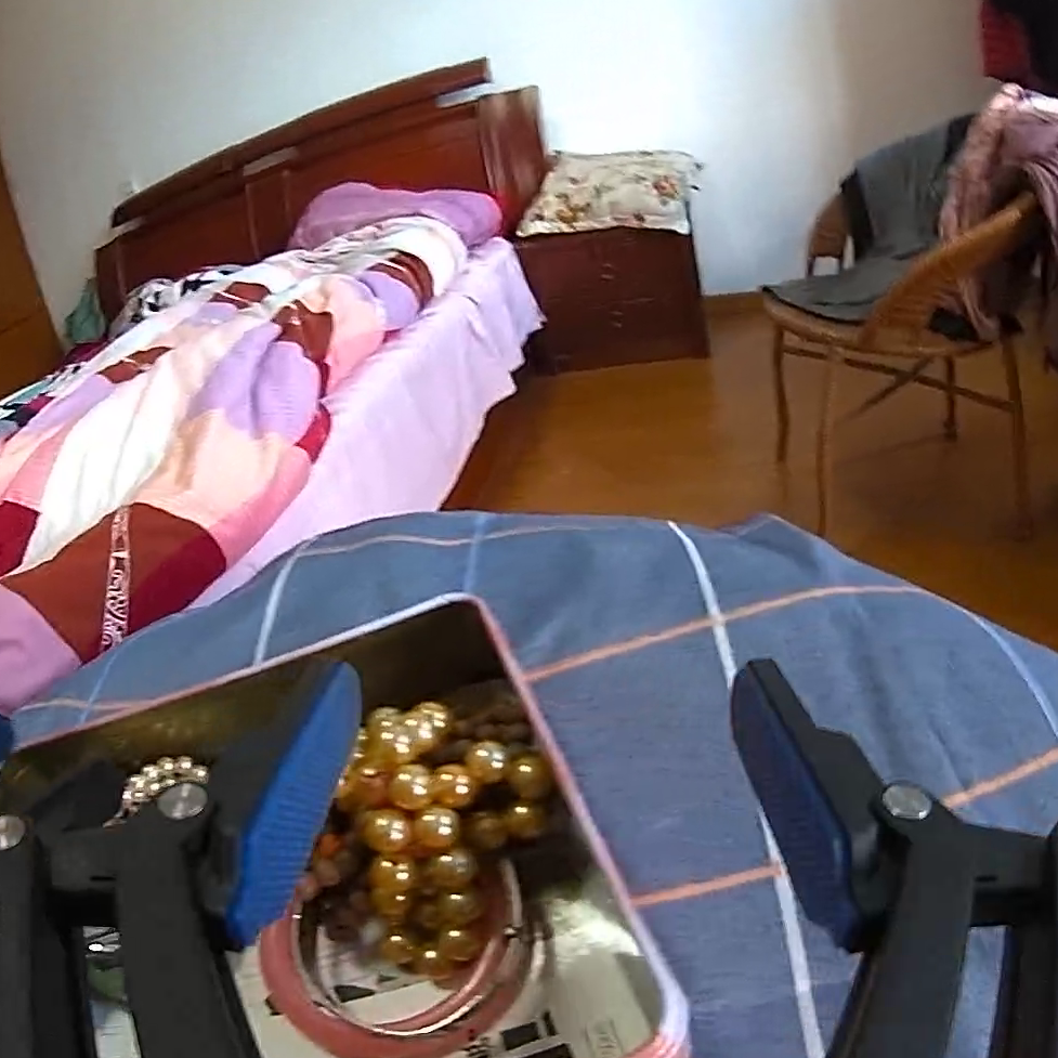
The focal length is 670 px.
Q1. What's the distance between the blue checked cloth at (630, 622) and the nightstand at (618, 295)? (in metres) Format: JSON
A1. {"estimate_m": 1.826}

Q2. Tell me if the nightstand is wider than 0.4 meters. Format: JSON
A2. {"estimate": true}

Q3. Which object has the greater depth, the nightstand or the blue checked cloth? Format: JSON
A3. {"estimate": "nightstand"}

